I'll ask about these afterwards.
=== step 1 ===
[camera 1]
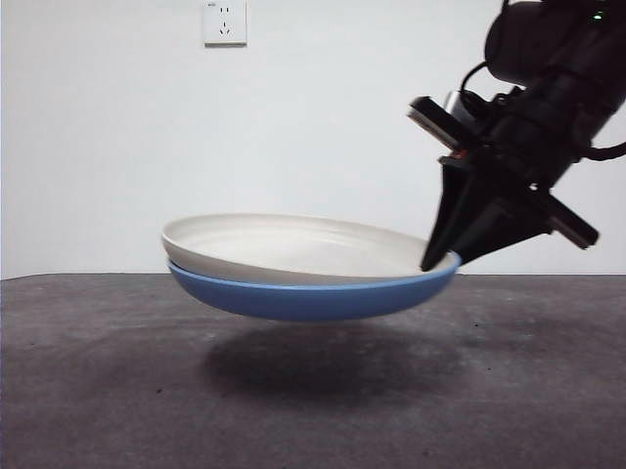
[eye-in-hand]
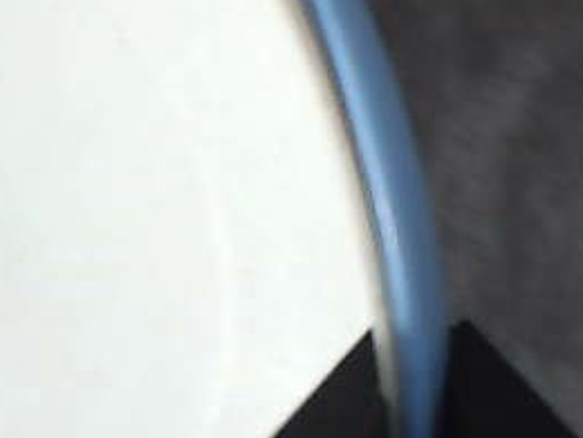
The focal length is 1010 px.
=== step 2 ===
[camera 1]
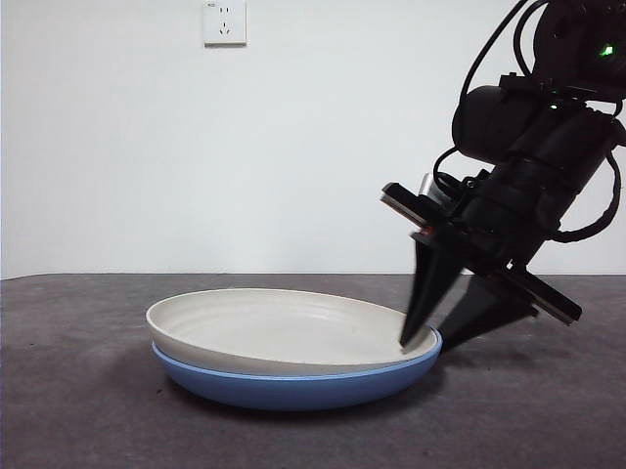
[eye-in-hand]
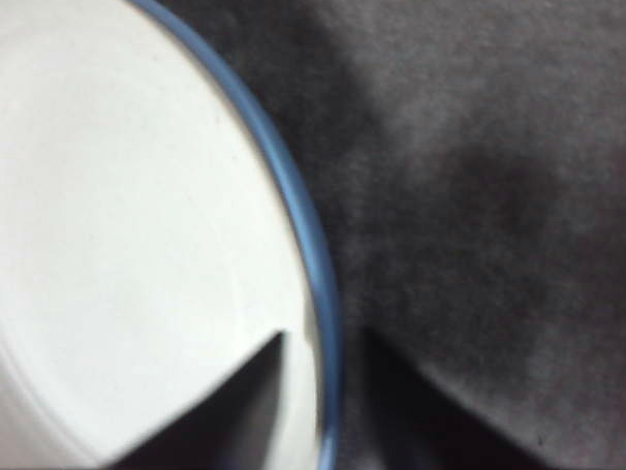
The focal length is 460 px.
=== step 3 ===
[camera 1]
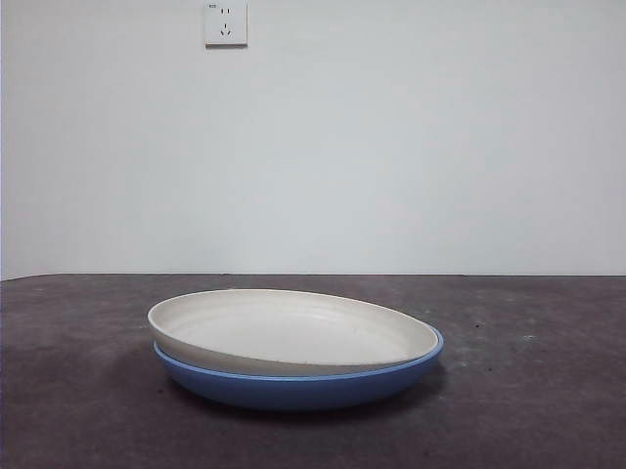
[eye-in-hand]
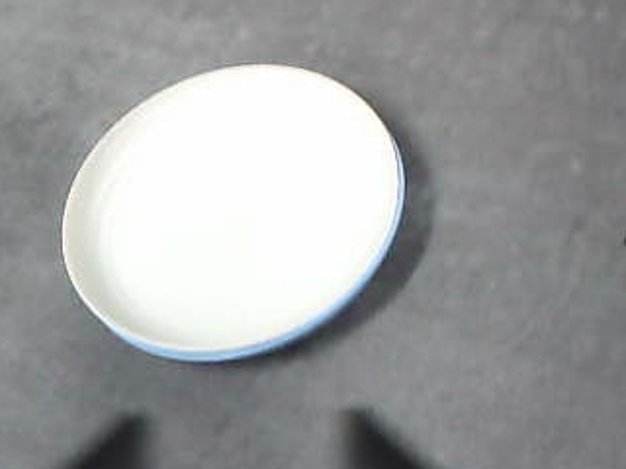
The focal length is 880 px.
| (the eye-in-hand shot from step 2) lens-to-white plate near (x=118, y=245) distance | 16.7 centimetres. |
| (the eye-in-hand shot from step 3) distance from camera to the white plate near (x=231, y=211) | 53.1 centimetres. |
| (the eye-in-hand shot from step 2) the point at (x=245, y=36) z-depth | 12.7 centimetres. |
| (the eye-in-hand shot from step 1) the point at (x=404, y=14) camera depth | 19.8 centimetres. |
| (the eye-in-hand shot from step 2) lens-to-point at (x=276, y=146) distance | 11.0 centimetres. |
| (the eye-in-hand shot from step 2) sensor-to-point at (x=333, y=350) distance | 11.0 centimetres. |
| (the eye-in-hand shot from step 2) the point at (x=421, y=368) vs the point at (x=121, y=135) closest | The point at (x=421, y=368). |
